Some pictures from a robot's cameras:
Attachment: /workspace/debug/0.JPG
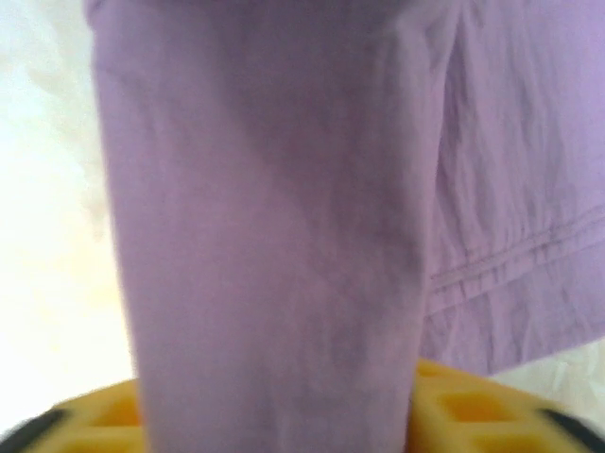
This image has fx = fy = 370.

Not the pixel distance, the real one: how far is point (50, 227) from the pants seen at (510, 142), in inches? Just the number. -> 6.6
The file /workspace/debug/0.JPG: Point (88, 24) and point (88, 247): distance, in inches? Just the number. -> 2.4
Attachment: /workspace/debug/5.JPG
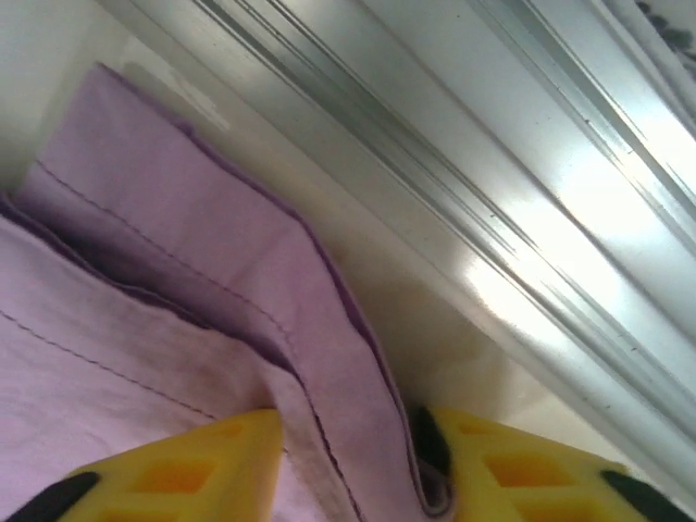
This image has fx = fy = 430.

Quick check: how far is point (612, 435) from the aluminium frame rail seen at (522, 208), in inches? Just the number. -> 2.5
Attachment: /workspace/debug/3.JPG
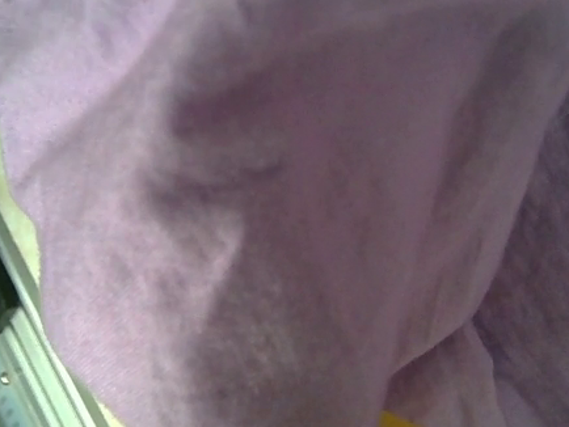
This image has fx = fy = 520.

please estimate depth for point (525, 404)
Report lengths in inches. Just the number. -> 5.6
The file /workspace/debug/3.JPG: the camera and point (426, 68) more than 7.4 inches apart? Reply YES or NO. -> NO.
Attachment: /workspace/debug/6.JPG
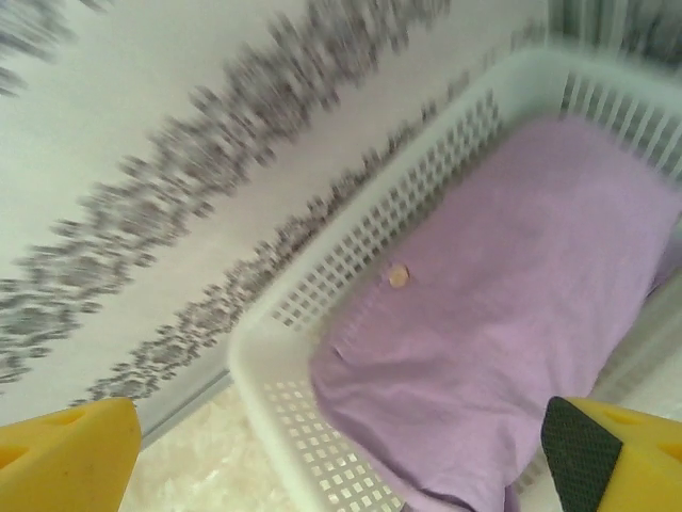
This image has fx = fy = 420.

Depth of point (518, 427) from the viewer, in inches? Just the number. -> 8.8
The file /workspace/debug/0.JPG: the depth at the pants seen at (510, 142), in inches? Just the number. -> 6.0
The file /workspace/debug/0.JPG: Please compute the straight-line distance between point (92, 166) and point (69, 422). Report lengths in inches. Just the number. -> 2.7
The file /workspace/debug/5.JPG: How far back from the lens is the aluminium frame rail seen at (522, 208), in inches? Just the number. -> 3.2
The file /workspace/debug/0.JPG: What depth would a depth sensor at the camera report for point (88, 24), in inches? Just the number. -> 3.9
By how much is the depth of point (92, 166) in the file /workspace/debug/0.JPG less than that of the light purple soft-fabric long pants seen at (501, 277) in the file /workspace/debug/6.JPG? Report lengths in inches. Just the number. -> 6.0
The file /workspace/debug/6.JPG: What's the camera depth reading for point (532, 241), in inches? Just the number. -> 10.4
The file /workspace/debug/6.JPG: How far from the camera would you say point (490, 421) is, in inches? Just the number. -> 8.7
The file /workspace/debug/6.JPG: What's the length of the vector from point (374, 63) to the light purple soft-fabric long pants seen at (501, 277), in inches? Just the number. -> 6.4
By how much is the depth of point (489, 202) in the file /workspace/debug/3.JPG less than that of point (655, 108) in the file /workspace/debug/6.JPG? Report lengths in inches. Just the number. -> 5.5
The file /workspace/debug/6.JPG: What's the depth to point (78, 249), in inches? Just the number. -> 10.7
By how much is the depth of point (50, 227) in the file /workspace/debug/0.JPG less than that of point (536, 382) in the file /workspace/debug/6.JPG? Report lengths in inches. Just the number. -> 5.2
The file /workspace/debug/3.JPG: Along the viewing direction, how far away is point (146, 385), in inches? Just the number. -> 2.7
